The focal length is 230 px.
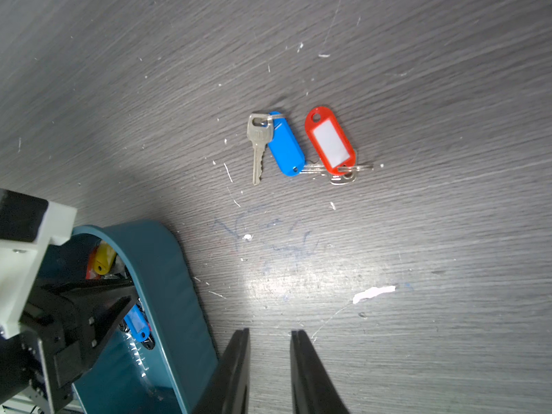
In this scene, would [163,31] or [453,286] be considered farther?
[163,31]

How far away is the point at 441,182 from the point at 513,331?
4.14 inches

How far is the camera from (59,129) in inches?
11.14

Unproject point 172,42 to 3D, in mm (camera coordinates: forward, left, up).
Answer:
(201, 89, 133)

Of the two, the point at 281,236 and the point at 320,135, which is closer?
the point at 320,135

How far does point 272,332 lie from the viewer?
0.229 metres

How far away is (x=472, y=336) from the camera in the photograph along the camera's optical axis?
16.4 centimetres

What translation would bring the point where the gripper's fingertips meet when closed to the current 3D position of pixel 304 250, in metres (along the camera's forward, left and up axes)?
(0.102, -0.024, 0.017)

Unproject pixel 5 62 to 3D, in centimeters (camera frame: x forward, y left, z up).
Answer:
(29.5, 34.4, 17.1)

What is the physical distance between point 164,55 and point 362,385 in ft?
1.067

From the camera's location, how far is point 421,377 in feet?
0.602

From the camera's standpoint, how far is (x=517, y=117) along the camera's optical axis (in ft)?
0.431

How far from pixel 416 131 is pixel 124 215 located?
0.302 meters

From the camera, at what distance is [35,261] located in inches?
6.26

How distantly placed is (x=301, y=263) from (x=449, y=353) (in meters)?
0.124

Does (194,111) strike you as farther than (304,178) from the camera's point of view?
Yes

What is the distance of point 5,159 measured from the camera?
34.4 centimetres

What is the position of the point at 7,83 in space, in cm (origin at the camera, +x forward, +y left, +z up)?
(30.3, 35.1, 15.1)

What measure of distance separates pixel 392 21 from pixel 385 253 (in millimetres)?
142

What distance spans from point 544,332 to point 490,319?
0.090 ft

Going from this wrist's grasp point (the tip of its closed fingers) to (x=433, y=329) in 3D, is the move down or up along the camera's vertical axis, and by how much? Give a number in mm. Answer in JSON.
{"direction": "down", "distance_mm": 34}

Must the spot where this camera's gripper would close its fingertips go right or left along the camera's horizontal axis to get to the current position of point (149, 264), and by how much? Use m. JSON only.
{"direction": "left", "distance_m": 0.107}

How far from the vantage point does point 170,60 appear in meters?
0.206

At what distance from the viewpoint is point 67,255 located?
0.245m

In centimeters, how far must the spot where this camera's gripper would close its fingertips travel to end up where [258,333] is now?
15.7
